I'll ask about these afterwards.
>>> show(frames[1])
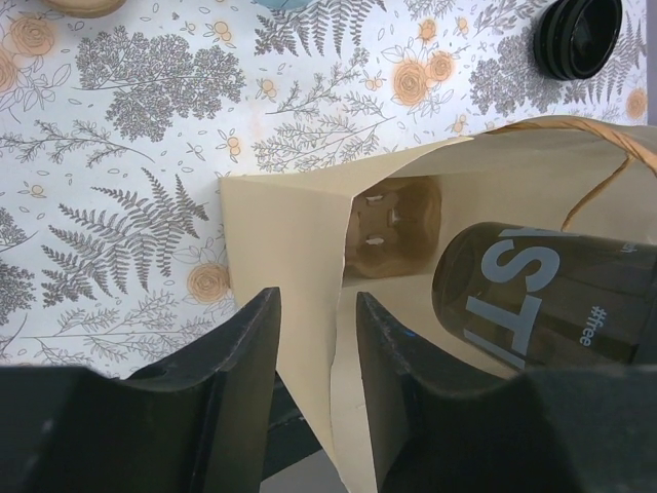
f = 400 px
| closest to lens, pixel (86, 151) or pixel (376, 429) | pixel (376, 429) |
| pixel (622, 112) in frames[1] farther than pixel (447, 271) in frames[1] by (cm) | 32.6 |
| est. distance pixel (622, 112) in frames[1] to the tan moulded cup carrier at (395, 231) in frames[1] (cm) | 41.8 |
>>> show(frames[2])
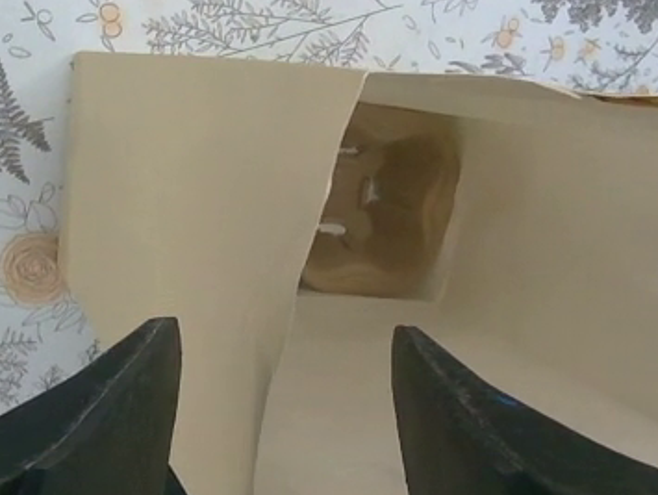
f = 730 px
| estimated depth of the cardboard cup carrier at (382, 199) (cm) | 44.4 |
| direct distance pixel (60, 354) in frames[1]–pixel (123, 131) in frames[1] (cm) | 20.4 |
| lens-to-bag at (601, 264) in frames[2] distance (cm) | 33.8 |
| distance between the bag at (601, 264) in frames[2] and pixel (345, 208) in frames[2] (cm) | 15.4 |
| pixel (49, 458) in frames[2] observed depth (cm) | 7.6 |
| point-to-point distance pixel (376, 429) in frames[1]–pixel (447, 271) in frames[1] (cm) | 13.3 |
